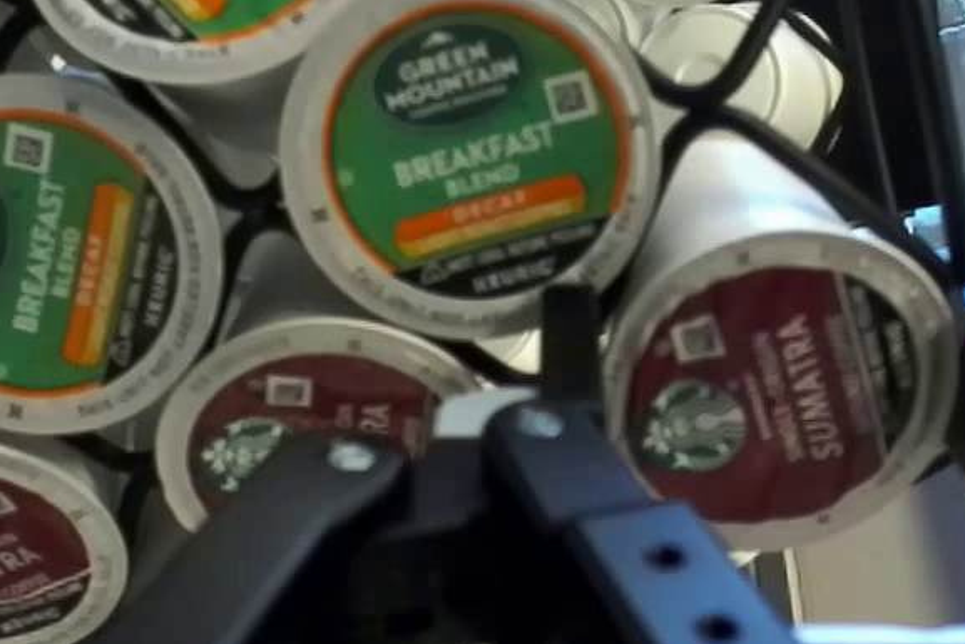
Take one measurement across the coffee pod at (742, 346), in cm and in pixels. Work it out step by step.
Real size ≈ 4.9 cm
Edge pixels: (634, 269), (919, 473)
Apparent size = sqrt((919 - 634)^2 + (473 - 269)^2) = 350 px
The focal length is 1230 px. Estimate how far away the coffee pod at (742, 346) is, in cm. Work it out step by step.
Depth = focal length * real size / apparent size = 1230 * 4.9 / 350 = 17.2 cm
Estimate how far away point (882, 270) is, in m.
0.160
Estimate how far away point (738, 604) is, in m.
0.091
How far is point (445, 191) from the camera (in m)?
0.163
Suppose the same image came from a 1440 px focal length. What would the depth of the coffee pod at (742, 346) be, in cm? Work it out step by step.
Depth = focal length * real size / apparent size = 1440 * 4.9 / 350 = 20.2 cm
